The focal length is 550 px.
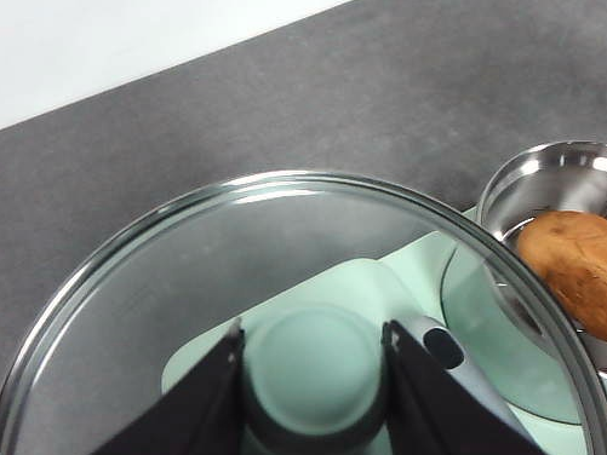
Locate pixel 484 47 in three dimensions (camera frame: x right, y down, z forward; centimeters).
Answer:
(19.7, -19.7, 59.4)

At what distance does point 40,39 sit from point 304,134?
0.25 m

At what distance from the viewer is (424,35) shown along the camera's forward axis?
1.976ft

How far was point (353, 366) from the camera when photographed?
109 mm

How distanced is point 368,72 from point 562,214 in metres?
0.29

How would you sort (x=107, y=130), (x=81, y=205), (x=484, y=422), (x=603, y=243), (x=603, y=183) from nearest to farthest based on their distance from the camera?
(x=484, y=422) → (x=603, y=243) → (x=603, y=183) → (x=81, y=205) → (x=107, y=130)

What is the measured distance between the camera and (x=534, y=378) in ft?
1.04

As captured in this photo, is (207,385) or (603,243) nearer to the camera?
(207,385)

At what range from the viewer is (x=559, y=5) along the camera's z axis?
2.074 ft

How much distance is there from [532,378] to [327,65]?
381mm

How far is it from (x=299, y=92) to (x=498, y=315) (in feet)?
1.08

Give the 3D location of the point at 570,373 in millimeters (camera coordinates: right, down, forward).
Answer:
(76, 42, 157)

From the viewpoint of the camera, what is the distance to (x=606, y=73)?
578 mm

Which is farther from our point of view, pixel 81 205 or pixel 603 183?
pixel 81 205

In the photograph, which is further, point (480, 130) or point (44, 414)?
point (480, 130)

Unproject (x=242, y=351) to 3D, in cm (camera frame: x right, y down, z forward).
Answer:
(-1.2, 2.5, 11.0)

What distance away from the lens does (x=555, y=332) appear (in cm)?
16.2

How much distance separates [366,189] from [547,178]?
21.9 cm

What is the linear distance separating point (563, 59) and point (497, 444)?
608 millimetres

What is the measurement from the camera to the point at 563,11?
0.63m

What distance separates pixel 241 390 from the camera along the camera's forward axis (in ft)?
0.36

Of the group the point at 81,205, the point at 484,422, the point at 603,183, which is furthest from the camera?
the point at 81,205

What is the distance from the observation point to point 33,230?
0.48 meters
